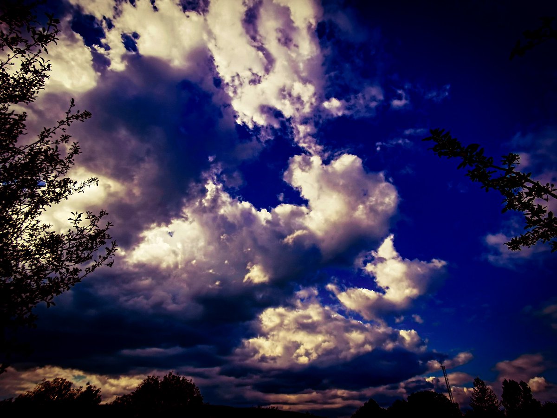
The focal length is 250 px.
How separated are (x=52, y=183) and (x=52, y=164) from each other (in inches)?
29.3

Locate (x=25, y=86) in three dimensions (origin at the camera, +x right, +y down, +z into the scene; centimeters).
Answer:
(-898, -436, 891)

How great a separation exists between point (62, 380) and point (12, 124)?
82.9 metres

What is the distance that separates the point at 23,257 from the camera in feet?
28.9

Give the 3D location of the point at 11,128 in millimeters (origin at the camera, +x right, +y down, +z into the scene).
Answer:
(-9386, -2835, 8828)

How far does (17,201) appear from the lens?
8.84m

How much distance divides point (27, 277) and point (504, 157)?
14138 mm

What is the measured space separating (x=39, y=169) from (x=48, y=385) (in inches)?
3182

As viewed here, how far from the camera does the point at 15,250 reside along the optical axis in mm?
8750

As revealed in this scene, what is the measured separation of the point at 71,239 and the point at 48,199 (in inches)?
69.6

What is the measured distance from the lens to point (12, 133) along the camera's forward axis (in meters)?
8.86

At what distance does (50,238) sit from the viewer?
9.34m

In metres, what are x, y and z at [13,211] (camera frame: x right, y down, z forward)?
(-9.27, 0.09, 8.78)

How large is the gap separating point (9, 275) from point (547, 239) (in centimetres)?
1497

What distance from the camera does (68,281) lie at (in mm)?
9242

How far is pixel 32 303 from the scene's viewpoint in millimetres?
8250

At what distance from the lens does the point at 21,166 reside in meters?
8.78

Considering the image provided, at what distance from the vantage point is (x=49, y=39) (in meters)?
7.76
